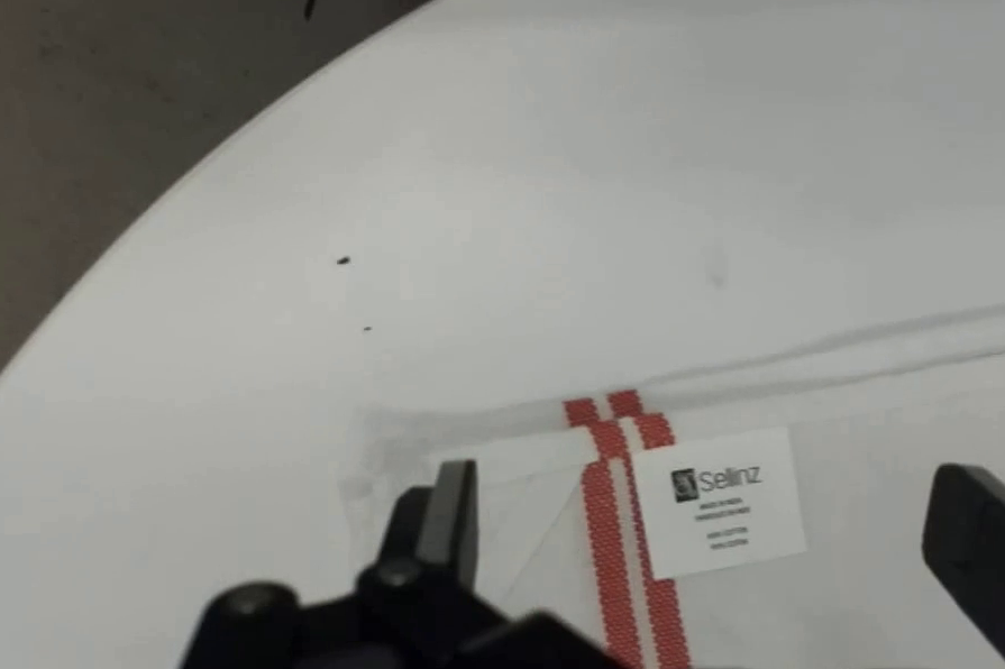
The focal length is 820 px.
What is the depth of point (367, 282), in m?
0.26
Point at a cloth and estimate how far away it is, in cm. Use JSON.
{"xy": [858, 599], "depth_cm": 26.6}
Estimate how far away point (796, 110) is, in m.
0.27
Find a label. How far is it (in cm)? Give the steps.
Pixel: (723, 504)
Edges: (643, 517), (797, 488)
Apparent size = sqrt((797 - 643)^2 + (517 - 488)^2) = 157 px
True size ≈ 5.1 cm
Distance from the camera = focal length * true size / apparent size = 820 * 5.1 / 157 = 26.6 cm
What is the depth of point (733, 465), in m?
0.26
